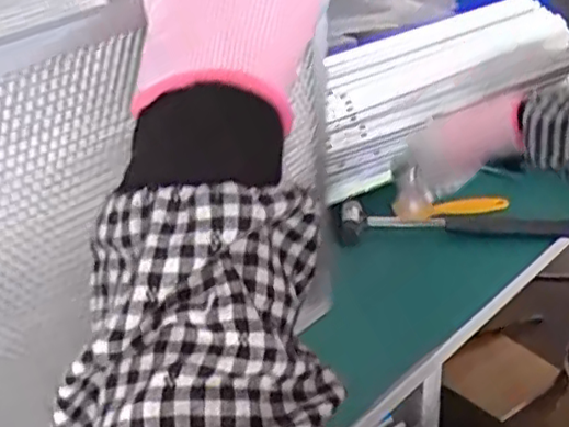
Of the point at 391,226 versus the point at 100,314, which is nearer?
the point at 100,314

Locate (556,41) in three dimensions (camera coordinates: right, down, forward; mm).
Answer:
(373, -236, 975)

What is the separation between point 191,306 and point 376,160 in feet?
1.82

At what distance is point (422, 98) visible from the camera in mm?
838

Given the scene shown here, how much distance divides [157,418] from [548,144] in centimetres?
42.5

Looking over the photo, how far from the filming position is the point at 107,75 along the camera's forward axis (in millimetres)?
312

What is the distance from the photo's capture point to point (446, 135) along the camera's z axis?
0.64m

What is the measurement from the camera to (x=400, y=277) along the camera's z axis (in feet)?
2.36

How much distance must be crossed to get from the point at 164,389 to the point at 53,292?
130 millimetres

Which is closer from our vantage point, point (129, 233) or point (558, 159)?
point (129, 233)

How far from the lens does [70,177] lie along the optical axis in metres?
0.32

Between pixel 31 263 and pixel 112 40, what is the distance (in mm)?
107

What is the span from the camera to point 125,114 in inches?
12.85

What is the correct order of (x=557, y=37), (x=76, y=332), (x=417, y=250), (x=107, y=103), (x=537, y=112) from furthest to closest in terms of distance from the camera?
(x=557, y=37)
(x=417, y=250)
(x=537, y=112)
(x=76, y=332)
(x=107, y=103)

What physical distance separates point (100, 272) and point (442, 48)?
0.70m

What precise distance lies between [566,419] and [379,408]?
0.37m

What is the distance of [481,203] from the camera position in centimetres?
77.4

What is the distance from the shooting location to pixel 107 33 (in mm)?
303

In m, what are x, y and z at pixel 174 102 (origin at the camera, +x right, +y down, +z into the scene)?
(-0.041, -0.042, 0.271)

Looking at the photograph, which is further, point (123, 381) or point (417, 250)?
point (417, 250)

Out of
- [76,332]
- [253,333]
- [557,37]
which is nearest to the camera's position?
[253,333]

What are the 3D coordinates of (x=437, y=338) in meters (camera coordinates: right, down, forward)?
(0.160, 0.130, 0.739)

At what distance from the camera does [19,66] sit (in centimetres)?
28.6
